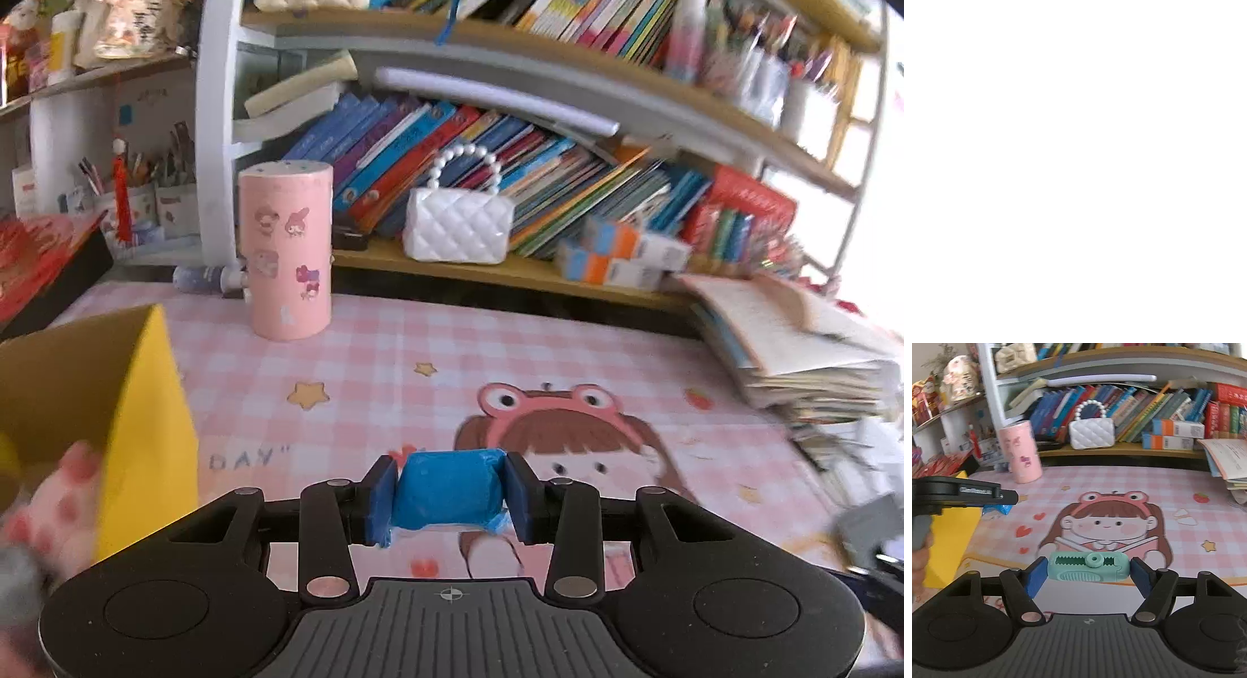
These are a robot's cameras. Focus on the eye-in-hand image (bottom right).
**Question:** What depth does the camera see the spot at pixel (1082, 402) at?
**Answer:** roughly 495 mm

**Question:** What's the additional depth of the spot at pixel (1179, 404) compared with the spot at pixel (1231, 598)?
**Answer:** roughly 386 mm

**Question:** The spot at pixel (961, 588) — depth?
**Answer:** roughly 70 mm

**Question:** How far back from the lens is the spot at pixel (985, 433)?
**Answer:** roughly 807 mm

**Question:** Estimate the camera's range to the spot at pixel (1162, 404).
**Answer:** roughly 455 mm

**Question:** Estimate the real-world distance between the spot at pixel (985, 433) and the spot at pixel (1079, 538).
**Answer:** roughly 793 mm

